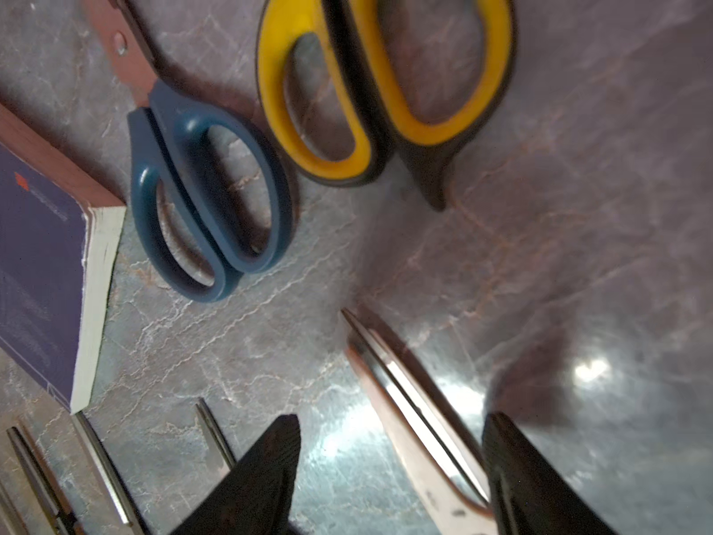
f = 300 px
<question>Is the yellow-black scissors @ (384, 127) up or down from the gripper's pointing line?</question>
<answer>up</answer>
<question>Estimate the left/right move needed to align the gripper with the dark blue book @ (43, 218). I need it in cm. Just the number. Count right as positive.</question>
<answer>-15.3</answer>
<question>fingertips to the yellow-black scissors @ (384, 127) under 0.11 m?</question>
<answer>Yes</answer>
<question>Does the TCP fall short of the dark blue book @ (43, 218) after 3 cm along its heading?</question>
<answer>Yes</answer>
